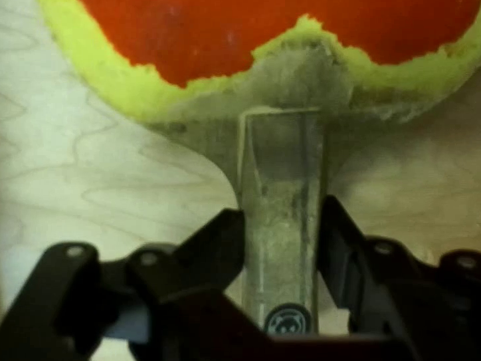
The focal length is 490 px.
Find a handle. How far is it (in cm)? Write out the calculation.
Location: (283, 151)
Opposite edges: (246, 222), (319, 222)
Apparent size = 319 - 246 = 73 px
Actual size ≈ 2.2 cm
Distance from the camera = focal length × actual size / apparent size = 490 × 2.2 / 73 = 14.8 cm
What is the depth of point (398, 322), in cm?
9.2
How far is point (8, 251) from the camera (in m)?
0.184
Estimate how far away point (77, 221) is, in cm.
18.2
